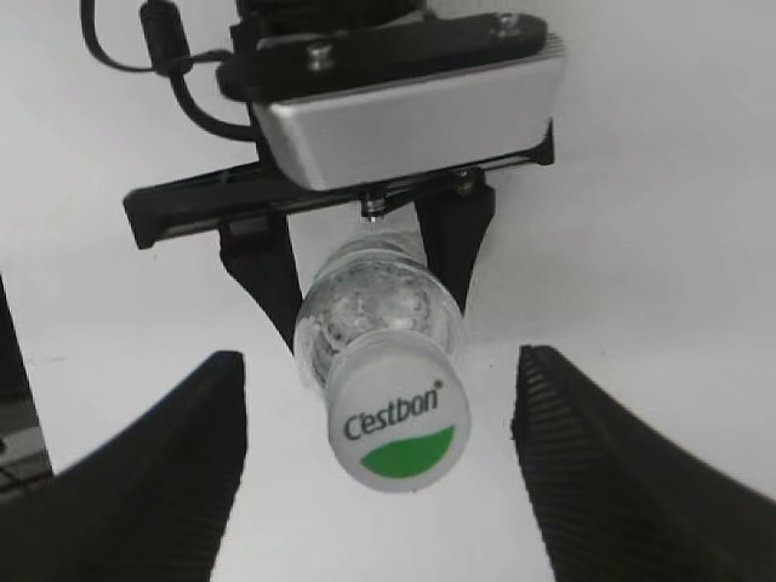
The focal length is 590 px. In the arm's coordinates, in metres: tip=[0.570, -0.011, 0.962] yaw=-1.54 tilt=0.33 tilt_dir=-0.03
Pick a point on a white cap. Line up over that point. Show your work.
White cap: at (397, 424)
Going straight down, the gripper lands at: (385, 393)
Gap right in the picture ≈ 0.002 m
Gap up in the picture ≈ -0.006 m
Picture right, in the arm's axes = (cos(yaw), sin(yaw)) = (cos(-1.54), sin(-1.54)) = (0.031, -1.000)
Picture up, in the arm's axes = (-sin(yaw), cos(yaw)) = (1.000, 0.031)
Move = gap right * picture right + gap up * picture up = 0.002 * (0.031, -1.000) + (-0.006) * (1.000, 0.031) = (-0.006, -0.002) m
Goal = tip + move = (0.570, -0.011) + (-0.006, -0.002) = (0.564, -0.013) m
Length of the move = sqrt((-0.006)^2 + (-0.002)^2) = 0.006 m
Lined up already (within 0.02 m)? 0.006 < 0.02, so yes
